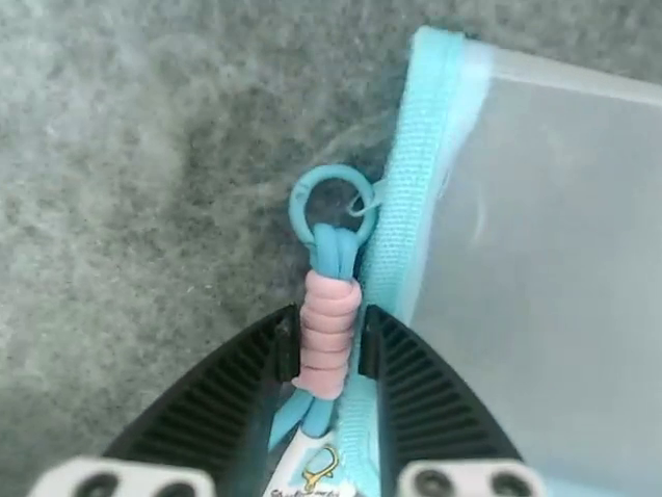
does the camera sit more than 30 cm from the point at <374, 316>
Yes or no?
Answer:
no
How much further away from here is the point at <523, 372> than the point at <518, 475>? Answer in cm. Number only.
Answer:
5.8
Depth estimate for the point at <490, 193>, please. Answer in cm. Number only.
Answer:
11.9
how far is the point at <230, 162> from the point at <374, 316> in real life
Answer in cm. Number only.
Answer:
5.3
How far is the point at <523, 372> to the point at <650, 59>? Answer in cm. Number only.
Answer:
8.6
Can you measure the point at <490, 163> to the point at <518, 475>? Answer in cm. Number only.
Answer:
7.3
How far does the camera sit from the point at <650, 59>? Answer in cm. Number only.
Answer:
11.1
